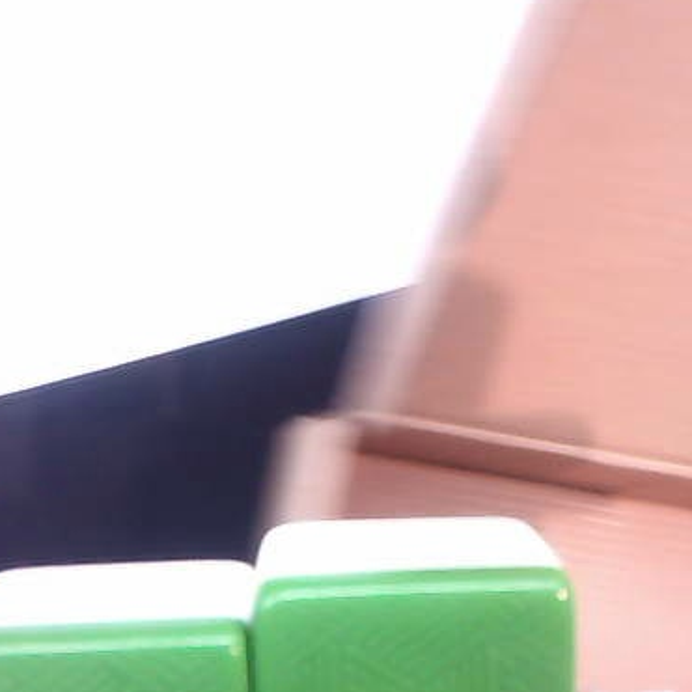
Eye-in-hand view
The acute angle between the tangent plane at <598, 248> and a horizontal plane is 3 deg.
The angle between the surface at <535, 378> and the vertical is 58 deg.
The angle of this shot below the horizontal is 74 deg.
